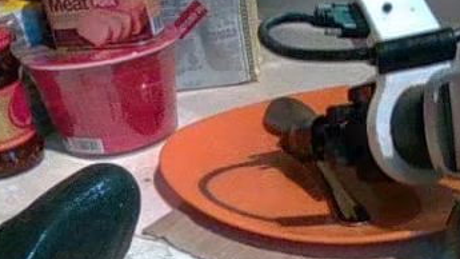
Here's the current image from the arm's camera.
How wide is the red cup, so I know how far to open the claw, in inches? About 4.0 inches.
